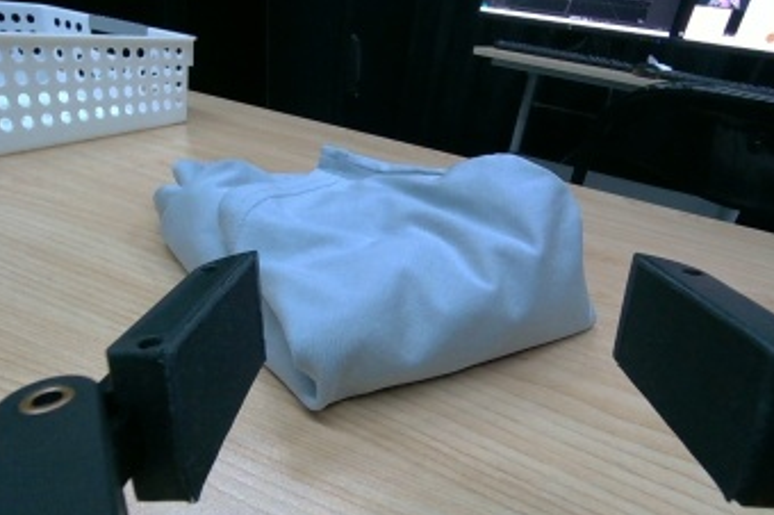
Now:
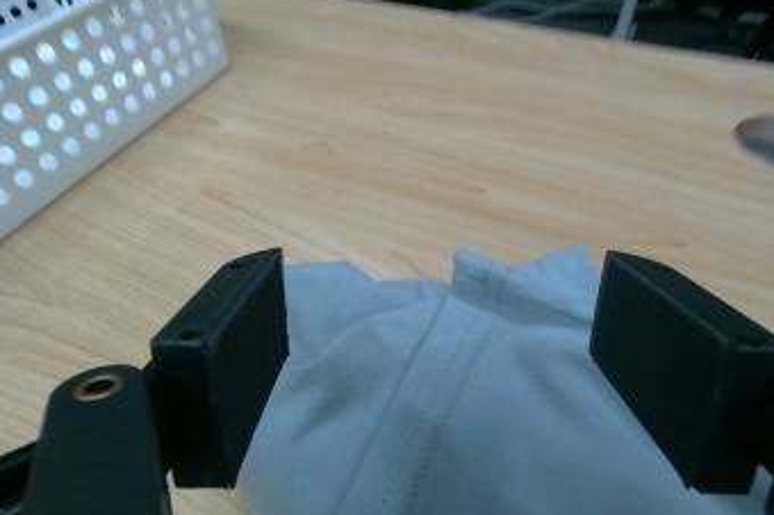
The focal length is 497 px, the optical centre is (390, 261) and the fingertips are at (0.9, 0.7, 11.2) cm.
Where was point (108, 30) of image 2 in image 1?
[102, 59]
